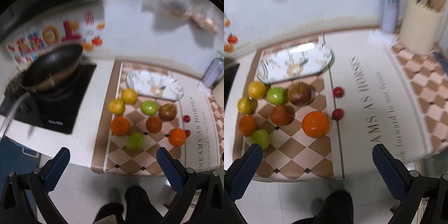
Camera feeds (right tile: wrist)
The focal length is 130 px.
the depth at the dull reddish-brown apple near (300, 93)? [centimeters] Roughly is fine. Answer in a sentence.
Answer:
Seen from the camera, the dull reddish-brown apple near (300, 93) lies at a depth of 35 centimeters.
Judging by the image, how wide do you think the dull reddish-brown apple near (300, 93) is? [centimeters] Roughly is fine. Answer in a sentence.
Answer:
The true width of the dull reddish-brown apple near (300, 93) is 6 centimeters.
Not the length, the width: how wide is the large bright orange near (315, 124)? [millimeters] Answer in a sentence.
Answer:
The width across the large bright orange near (315, 124) works out to 65 millimeters.
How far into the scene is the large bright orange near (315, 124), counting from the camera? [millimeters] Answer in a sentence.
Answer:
The large bright orange near (315, 124) lies at roughly 297 millimeters from the camera.
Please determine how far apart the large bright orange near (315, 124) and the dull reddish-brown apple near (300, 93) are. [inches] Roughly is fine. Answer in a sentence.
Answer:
Taking depth into account, the large bright orange near (315, 124) and the dull reddish-brown apple near (300, 93) are 4 inches apart.
